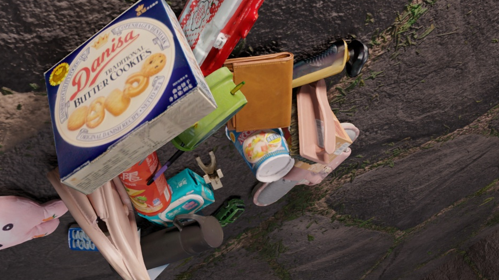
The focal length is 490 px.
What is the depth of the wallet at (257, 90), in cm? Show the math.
Opposite edges: (259, 55), (259, 130)
Physical size across the line of sight ≈ 11.5 cm
Size in pixels = 130 − 55 = 75 px
Distance = focal length × physical size ÷ size in pixels = 490 × 11.5 ÷ 75 = 75.1 cm
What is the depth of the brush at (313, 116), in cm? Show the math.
Opposite edges: (318, 80), (323, 164)
Physical size across the line of sight ≈ 13.8 cm
Size in pixels = √((323 − 318)² + (164 − 80)²) = 84 px
Distance = focal length × physical size ÷ size in pixels = 490 × 13.8 ÷ 84 = 80.5 cm
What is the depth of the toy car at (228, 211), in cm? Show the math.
Opposite edges: (219, 222), (242, 199)
Physical size across the line of sight ≈ 7.1 cm
Size in pixels = √((242 − 219)² + (222 − 199)²) = 33 px
Distance = focal length × physical size ÷ size in pixels = 490 × 7.1 ÷ 33 = 105.4 cm
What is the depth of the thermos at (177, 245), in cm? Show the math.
Opposite edges: (141, 251), (220, 224)
Physical size across the line of sight ≈ 15.8 cm
Size in pixels = √((220 − 141)² + (251 − 224)²) = 83 px
Distance = focal length × physical size ÷ size in pixels = 490 × 15.8 ÷ 83 = 93.3 cm
